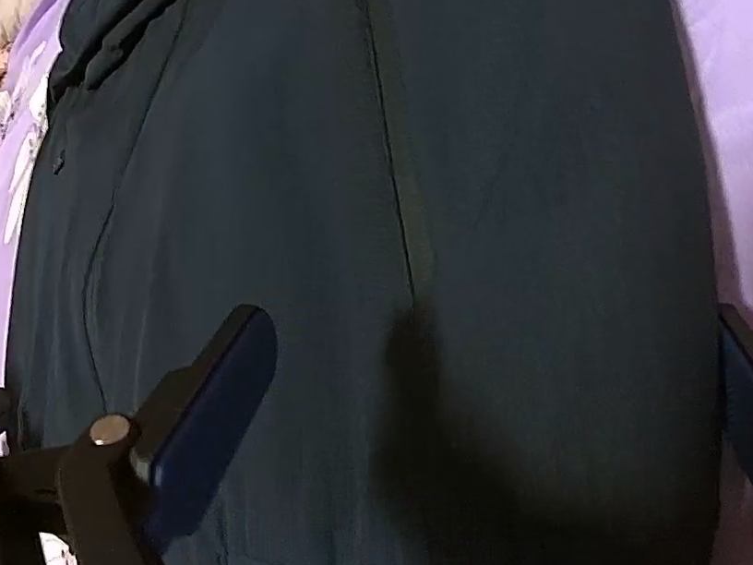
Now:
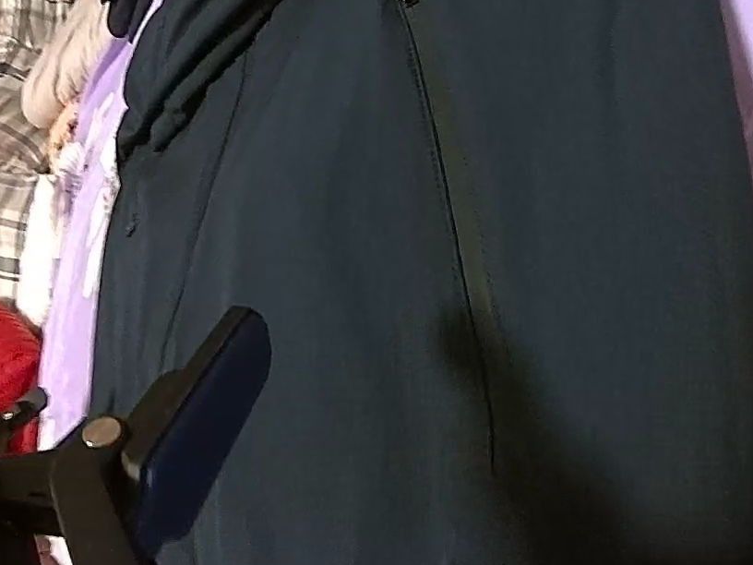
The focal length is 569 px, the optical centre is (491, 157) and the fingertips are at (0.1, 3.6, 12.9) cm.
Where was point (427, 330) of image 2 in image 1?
[359, 261]
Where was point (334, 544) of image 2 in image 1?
[252, 465]
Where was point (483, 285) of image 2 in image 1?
[417, 213]
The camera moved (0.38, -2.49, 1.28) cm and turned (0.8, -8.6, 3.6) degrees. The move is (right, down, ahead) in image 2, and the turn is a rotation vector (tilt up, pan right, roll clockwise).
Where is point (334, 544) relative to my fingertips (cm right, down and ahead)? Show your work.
Match in image 1: (252, 465)
Lens distortion: too large to triangulate
Estimated depth ≈ 13.5 cm
Right of the camera ≈ -4.6 cm
Down from the camera ≈ 11.4 cm
From the fingertips = (right, down, depth) - fingertips = (-4.6, 11.4, 13.5) - (0.1, 3.6, 12.9) = (-4.7, 7.8, 0.6) cm
Would closing now pinch that exact spot? no
